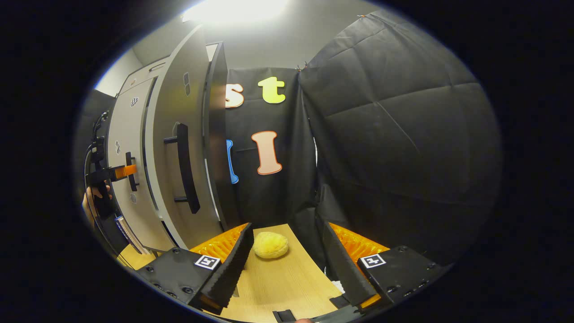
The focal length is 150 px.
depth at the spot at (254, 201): 34.9in.
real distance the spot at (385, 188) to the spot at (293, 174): 23.4in.
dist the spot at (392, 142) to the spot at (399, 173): 4.6in.
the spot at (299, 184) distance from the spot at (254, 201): 12.7in.
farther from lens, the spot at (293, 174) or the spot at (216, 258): The spot at (293, 174).
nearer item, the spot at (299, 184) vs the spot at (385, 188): The spot at (385, 188).
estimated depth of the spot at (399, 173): 14.3in.
